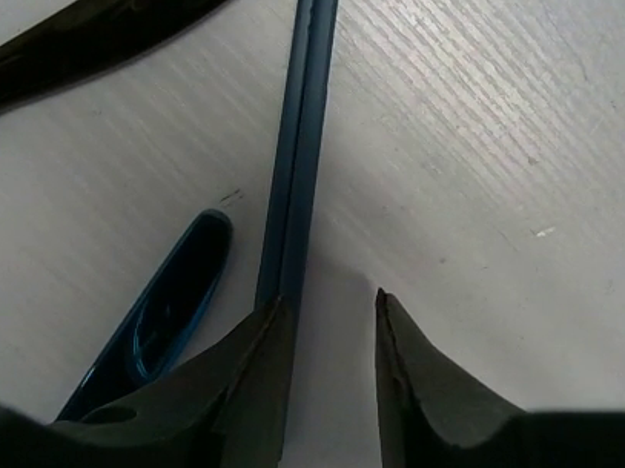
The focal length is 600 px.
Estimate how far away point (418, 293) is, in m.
0.163
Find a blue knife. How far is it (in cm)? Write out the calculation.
Location: (157, 307)
Edge pixels: (130, 308), (185, 346)
Size in the image = √((185 − 130)² + (346 − 308)²) = 67 px
Real size ≈ 1.7 cm
Distance from the camera = focal length × real size / size in the image = 600 × 1.7 / 67 = 15.2 cm
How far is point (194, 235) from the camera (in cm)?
15.4
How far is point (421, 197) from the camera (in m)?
0.157
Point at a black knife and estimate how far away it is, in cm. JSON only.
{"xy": [97, 6], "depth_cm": 14.0}
